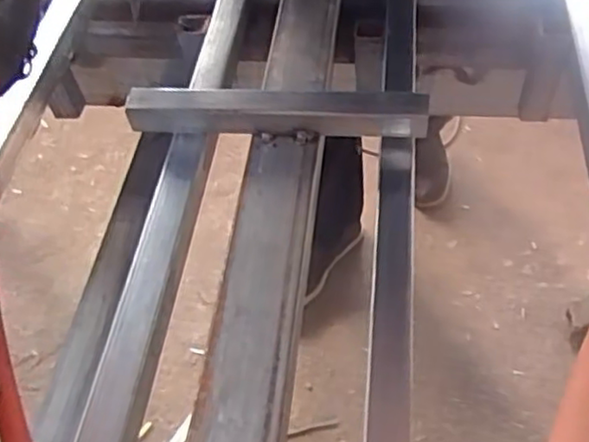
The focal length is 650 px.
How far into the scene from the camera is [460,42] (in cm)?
44.8

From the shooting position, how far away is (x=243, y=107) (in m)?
0.36

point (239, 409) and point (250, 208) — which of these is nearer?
point (239, 409)

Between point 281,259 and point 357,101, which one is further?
point 357,101

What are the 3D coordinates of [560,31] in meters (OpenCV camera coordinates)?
(0.176, -0.125, 0.416)

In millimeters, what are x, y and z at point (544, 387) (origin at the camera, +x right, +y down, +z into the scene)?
(453, 298, 1157)

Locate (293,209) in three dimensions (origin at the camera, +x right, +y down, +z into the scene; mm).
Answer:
(0, -6, 338)

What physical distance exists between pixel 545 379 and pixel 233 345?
40.12 inches

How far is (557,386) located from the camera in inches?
45.97

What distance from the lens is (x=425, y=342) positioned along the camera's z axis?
119.3 cm

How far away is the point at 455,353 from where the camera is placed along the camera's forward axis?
3.853 feet

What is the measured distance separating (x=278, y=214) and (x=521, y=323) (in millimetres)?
996

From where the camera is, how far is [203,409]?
282 mm

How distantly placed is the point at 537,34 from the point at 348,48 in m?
0.13

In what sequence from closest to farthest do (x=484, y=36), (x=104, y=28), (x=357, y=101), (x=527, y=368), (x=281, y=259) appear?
(x=281, y=259), (x=357, y=101), (x=484, y=36), (x=104, y=28), (x=527, y=368)

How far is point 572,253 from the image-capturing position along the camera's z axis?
1.29 meters

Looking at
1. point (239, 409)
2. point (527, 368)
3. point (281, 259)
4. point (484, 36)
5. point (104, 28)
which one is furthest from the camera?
point (527, 368)

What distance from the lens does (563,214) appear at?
134.7 centimetres

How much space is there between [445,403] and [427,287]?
9.29 inches

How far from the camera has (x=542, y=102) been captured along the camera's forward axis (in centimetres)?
44.4

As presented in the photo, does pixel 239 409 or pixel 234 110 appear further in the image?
pixel 234 110

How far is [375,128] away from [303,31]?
105 mm

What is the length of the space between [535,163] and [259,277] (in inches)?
49.08
